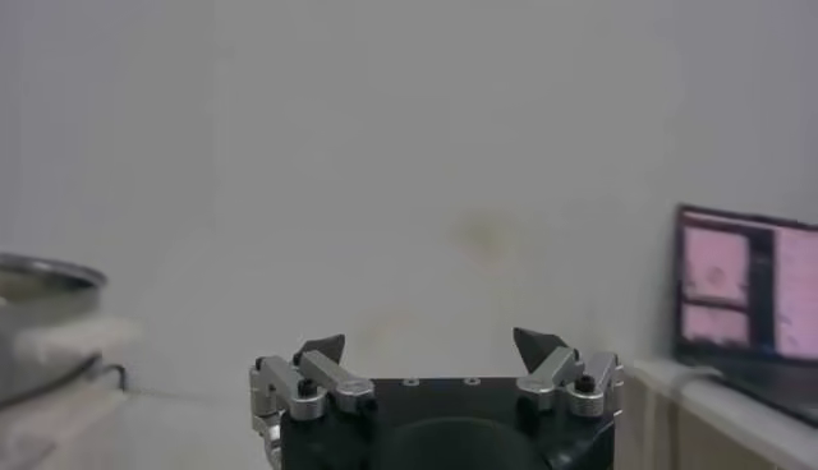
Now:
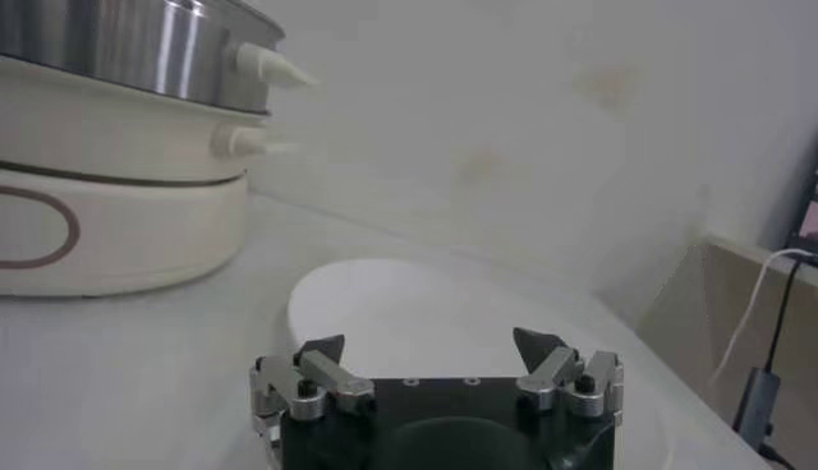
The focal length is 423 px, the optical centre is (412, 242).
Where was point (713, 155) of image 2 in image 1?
[589, 275]
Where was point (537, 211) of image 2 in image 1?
[436, 359]
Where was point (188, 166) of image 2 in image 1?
out of view
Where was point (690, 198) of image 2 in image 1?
[581, 319]
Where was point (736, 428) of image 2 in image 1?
out of view
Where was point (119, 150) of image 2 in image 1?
out of view
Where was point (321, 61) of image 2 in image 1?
[195, 254]
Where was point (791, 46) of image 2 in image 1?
[624, 174]
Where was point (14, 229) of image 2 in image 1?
out of view
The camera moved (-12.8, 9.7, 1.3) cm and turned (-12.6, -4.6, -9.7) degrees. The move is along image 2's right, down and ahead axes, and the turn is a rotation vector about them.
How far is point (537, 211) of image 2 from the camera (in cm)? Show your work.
In image 1: (436, 359)
Lens distortion: small
Without the rotation = (436, 359) rotated by (12.6, 4.6, 9.7) degrees = (457, 269)
Shift in x = 457 - 537 = -80 px
Pixels from centre = 457 - 412 = 45 px
Depth = (focal length × move right - pixels from centre × move ahead) / shift = (423 × (-12.8) - 45 × 1.3) / (-80) = (-5414.4 - 58.5) / (-80) = -5472.9 / (-80) = 68.4 cm
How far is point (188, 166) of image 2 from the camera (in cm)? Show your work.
In image 1: out of view, so can't triangulate
Estimated depth ≈ 30.4 cm
